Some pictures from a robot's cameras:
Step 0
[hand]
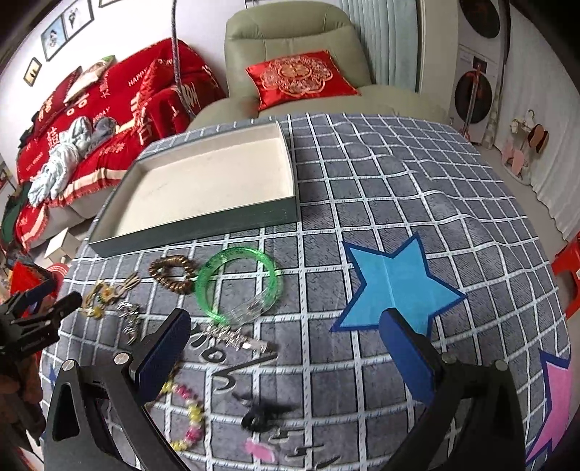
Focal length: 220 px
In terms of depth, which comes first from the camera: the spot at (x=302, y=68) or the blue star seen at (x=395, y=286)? blue star seen at (x=395, y=286)
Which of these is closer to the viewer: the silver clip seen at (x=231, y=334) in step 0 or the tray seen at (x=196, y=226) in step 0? silver clip
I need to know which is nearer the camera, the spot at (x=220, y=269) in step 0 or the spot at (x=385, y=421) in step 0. spot at (x=385, y=421) in step 0
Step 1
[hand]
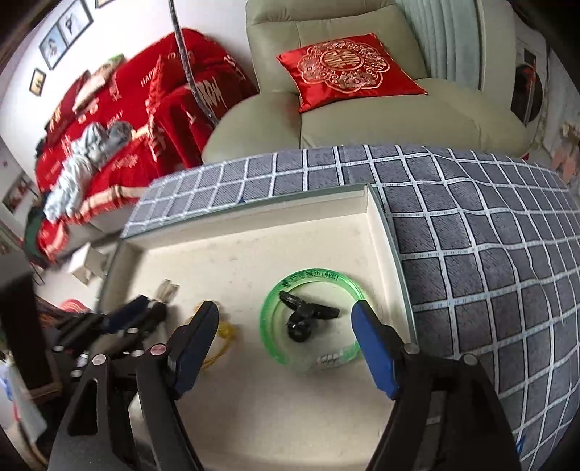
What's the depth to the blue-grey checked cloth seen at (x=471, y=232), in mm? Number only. 149
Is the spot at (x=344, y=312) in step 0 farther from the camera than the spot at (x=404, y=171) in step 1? No.
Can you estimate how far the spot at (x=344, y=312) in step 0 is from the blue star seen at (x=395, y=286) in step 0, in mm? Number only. 53
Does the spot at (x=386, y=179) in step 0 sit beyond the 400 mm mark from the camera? No.
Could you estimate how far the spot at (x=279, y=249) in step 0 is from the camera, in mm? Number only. 217
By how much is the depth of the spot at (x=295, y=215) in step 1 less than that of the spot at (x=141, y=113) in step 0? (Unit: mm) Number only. 461
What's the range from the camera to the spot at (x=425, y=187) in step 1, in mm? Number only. 190
